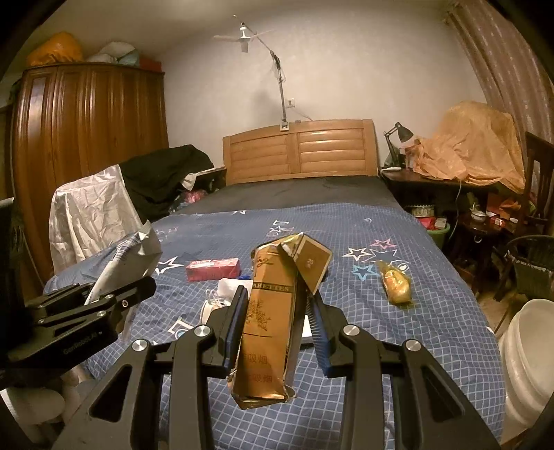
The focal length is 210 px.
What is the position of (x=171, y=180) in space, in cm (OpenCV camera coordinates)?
(-92.8, -48.8, 166.3)

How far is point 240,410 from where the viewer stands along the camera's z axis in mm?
185

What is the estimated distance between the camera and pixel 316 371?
0.231 meters

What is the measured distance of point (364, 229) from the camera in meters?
0.658

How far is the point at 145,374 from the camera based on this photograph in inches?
2.07

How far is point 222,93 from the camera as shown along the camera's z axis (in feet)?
5.938

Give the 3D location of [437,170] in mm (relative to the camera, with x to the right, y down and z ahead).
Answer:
(1053, -432, 1058)

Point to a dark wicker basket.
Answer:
(530, 267)

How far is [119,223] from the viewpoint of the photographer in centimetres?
121.6

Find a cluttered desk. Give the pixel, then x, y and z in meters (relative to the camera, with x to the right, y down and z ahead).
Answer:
(450, 180), at (1.066, -0.344, 0.952)

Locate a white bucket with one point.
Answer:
(530, 363)

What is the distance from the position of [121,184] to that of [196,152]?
3.396ft

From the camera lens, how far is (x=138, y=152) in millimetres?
1776

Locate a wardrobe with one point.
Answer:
[80, 138]

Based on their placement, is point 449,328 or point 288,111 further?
point 288,111

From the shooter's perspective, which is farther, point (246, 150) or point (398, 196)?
point (246, 150)

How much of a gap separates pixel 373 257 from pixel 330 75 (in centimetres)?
183.1

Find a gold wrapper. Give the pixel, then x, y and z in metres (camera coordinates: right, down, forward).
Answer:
[396, 286], at (0.204, 0.086, 0.316)

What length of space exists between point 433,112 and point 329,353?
219.2 centimetres

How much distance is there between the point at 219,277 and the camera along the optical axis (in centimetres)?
48.1

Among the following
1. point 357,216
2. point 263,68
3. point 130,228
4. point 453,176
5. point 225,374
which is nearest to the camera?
point 225,374

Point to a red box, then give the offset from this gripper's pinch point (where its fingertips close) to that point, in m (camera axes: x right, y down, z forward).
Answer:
[213,269], offset (-0.151, 0.041, 0.352)

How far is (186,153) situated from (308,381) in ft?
7.397
